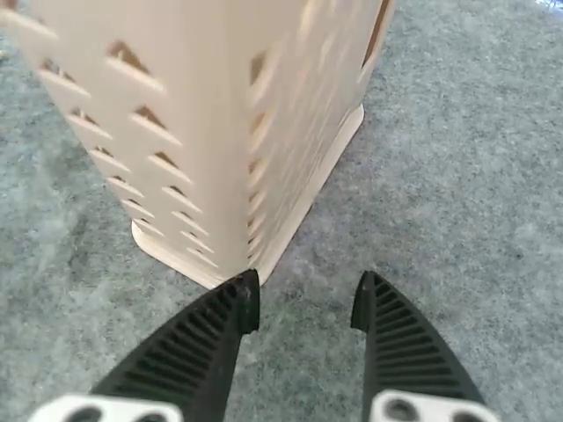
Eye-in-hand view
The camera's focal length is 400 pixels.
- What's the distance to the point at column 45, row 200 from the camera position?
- 18.8 cm
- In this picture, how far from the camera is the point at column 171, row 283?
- 17.0 cm
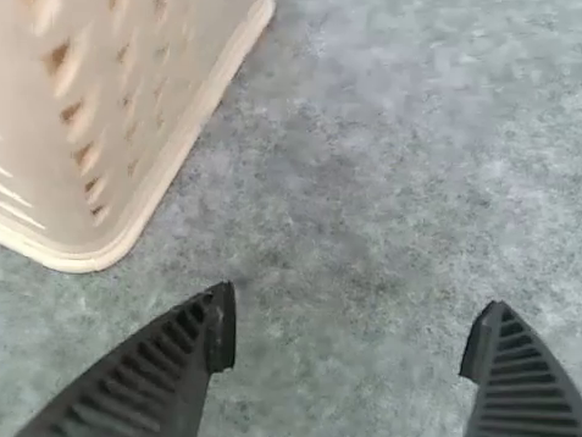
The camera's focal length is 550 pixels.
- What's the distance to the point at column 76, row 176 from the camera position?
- 11.2 cm
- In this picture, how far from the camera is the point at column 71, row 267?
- 15.0 cm
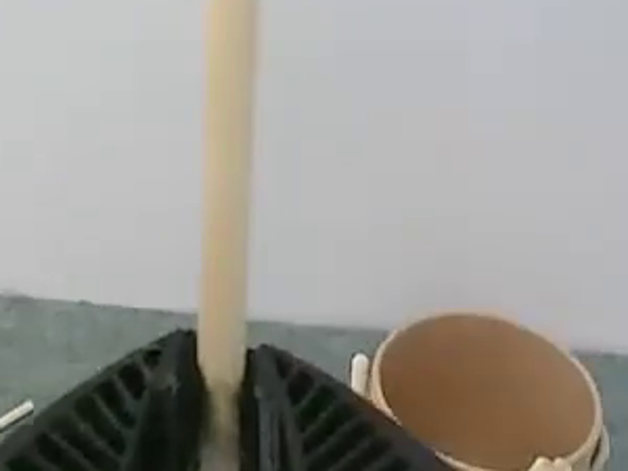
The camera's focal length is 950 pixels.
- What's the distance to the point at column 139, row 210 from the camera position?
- 60.5 cm
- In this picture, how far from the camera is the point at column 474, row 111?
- 56.4 cm
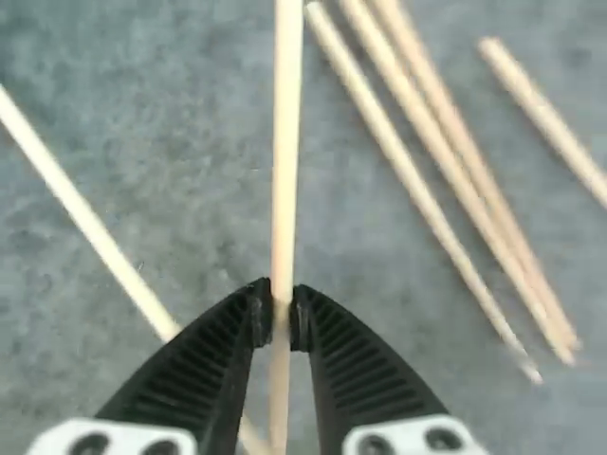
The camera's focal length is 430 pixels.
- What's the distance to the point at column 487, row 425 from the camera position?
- 25.3 cm
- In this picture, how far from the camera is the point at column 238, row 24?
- 14.9 cm
